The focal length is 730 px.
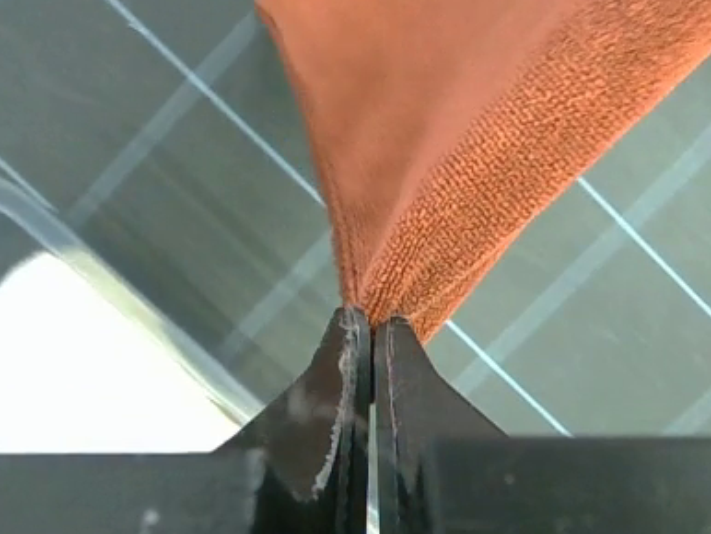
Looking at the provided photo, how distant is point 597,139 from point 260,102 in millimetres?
264

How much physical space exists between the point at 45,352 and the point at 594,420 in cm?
30.8

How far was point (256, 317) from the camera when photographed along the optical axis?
0.403m

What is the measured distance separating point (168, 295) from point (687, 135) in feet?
0.965

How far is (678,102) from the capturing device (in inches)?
14.64

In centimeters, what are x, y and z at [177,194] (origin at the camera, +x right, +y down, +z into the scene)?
(-9.5, -3.9, 39.2)

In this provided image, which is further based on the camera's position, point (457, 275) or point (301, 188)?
point (301, 188)

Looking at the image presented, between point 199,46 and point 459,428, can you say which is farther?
point 199,46

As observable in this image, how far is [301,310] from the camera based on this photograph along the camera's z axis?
1.317 ft

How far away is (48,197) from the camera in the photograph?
394mm

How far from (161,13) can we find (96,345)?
0.180 m

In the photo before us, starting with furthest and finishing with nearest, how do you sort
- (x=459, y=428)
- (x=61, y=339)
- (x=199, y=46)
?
(x=61, y=339) > (x=199, y=46) > (x=459, y=428)

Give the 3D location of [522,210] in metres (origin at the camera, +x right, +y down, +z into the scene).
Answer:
(0.033, -0.011, 0.143)

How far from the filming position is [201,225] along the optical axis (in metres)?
0.394

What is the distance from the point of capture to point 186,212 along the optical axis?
393 millimetres

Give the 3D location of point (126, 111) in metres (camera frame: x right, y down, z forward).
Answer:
(-0.121, -0.083, 0.384)

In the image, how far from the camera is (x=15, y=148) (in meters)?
0.390

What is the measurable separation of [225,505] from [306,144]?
359mm

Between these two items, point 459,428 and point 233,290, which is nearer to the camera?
point 459,428

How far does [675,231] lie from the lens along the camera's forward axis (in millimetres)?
385

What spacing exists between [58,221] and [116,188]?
3.5 cm

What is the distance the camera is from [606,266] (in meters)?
0.390

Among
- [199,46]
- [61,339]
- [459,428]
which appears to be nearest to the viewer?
[459,428]
